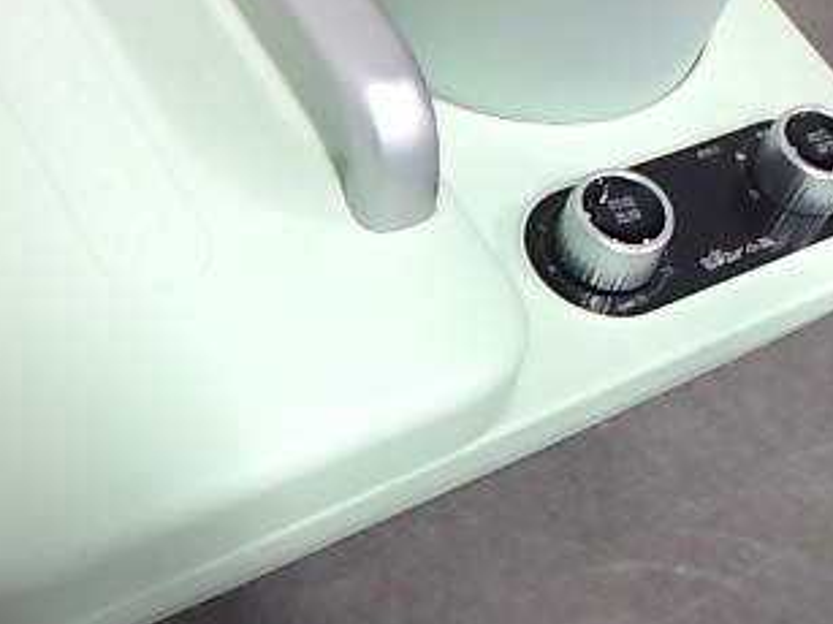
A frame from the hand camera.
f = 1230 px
To fit around the knob near [617, 218], the fingers should spread 3.2 cm.
The distance between the lens and the knob near [617, 218] is 36.7 cm.
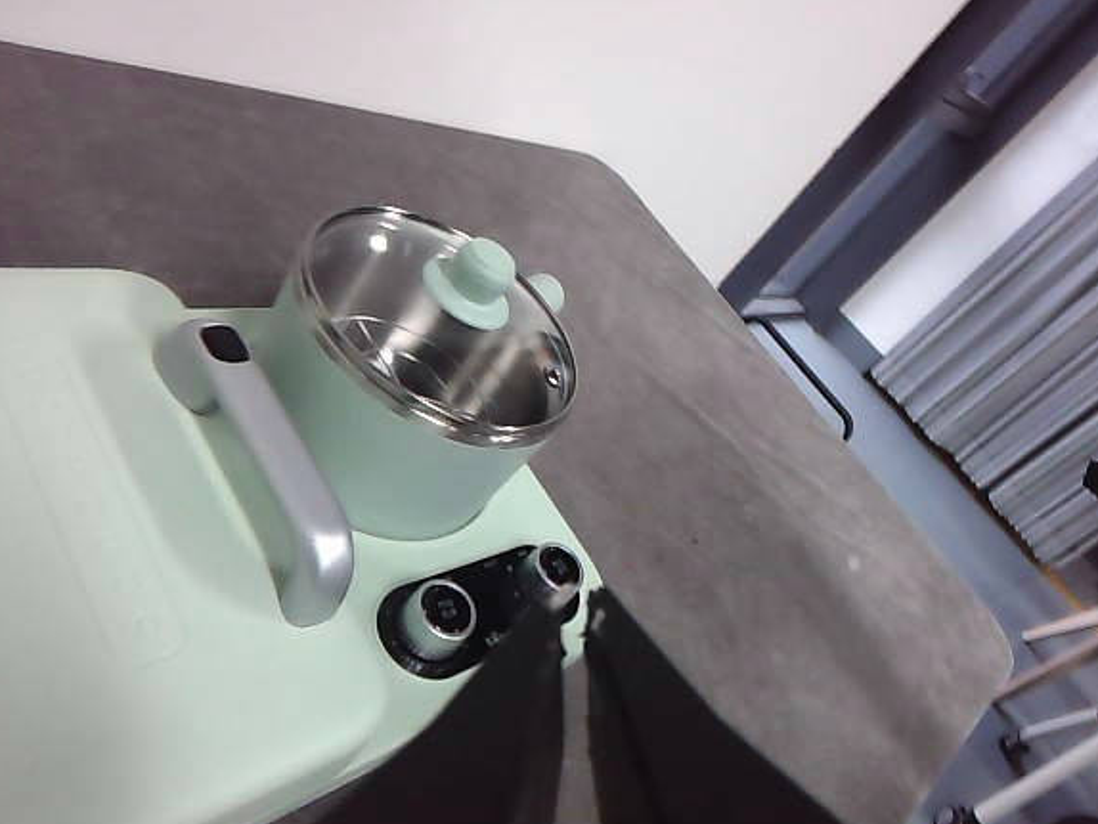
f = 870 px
The distance between the lens and the lid is 42.9 cm.
